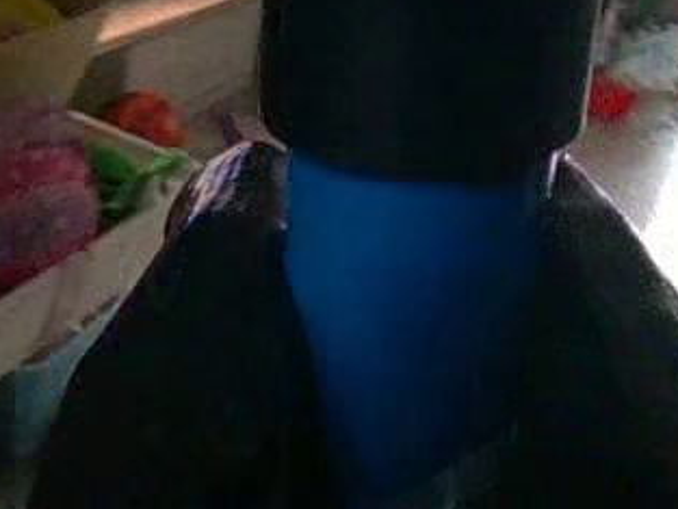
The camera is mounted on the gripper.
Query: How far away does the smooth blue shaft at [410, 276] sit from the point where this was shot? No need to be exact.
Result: Roughly 0.06 meters.
